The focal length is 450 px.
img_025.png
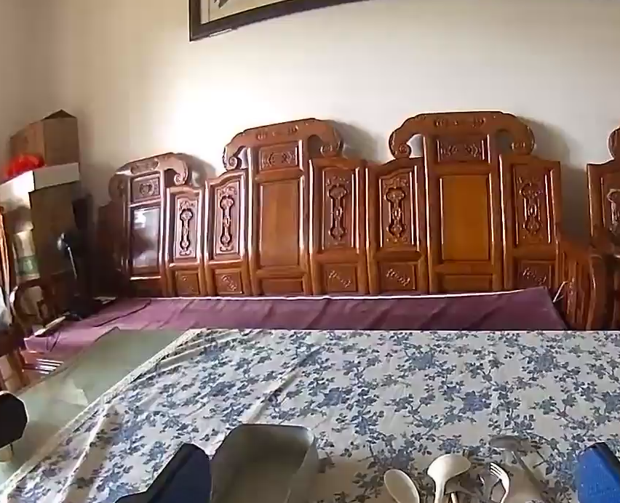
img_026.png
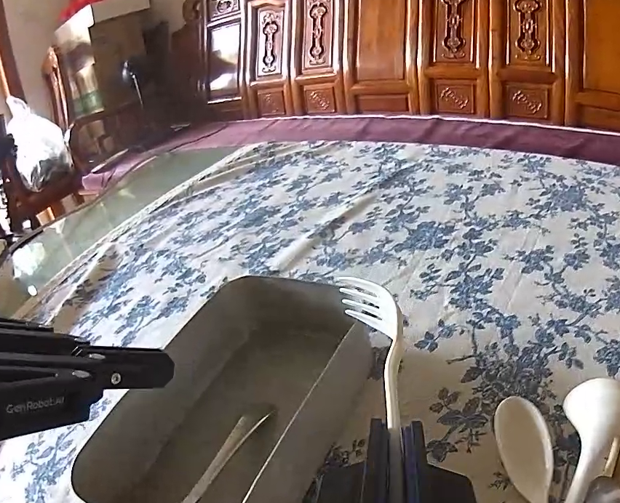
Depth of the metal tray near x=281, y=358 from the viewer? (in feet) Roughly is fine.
1
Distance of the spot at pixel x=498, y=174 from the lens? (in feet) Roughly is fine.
2
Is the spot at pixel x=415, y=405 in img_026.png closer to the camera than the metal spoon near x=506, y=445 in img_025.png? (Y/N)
Y
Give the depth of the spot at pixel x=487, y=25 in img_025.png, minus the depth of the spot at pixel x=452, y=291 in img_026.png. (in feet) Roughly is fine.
3
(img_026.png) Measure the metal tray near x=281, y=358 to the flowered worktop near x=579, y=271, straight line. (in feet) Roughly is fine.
1
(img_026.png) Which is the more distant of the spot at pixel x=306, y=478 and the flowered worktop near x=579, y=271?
flowered worktop near x=579, y=271
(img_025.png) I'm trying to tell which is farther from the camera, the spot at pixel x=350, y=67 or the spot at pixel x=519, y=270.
spot at pixel x=350, y=67
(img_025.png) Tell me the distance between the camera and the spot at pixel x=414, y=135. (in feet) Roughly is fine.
5
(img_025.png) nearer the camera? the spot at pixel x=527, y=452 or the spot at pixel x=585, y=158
spot at pixel x=527, y=452
